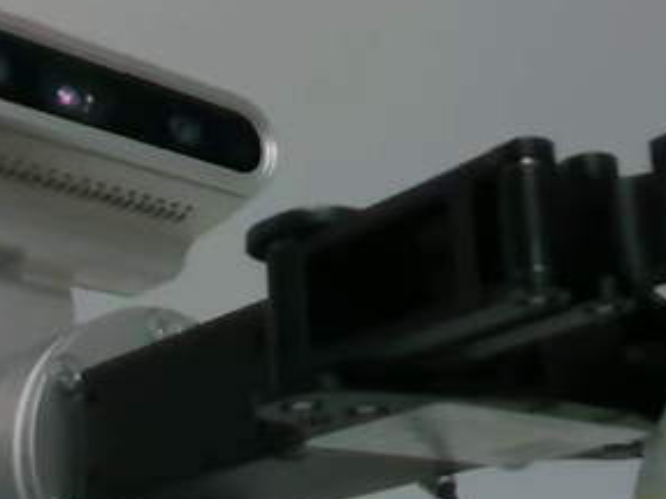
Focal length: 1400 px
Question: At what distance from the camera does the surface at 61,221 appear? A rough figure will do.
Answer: 30 cm

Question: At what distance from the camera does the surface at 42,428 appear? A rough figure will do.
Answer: 25 cm

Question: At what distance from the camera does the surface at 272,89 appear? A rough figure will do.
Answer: 74 cm

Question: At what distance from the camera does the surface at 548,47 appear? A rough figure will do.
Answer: 77 cm

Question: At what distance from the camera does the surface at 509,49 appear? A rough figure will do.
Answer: 76 cm

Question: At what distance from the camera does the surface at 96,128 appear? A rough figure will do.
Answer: 28 cm

